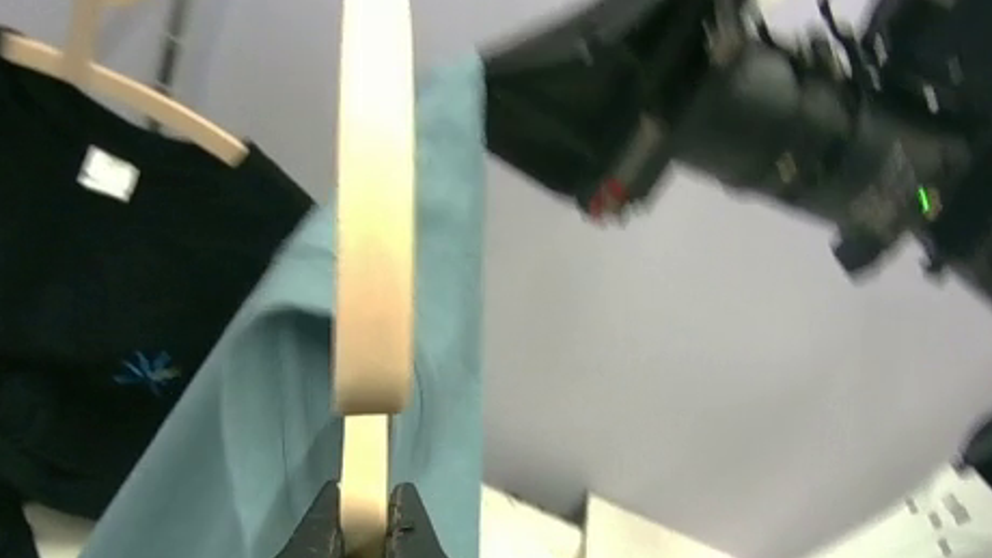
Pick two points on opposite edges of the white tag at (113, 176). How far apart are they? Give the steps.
Actual size ≈ 3.7 cm
Edge pixels: (82, 164), (134, 185)
Size in the image = √((134 - 82)² + (185 - 164)²) = 56 px
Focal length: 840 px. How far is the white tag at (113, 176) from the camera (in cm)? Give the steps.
Depth = focal length · actual size / size in the image = 840 · 3.7 / 56 = 55.5 cm
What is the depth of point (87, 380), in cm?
64.6
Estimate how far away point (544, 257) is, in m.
0.79
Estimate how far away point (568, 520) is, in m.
0.93
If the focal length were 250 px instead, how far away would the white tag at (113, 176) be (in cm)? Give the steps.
Depth = focal length · actual size / size in the image = 250 · 3.7 / 56 = 16.5 cm
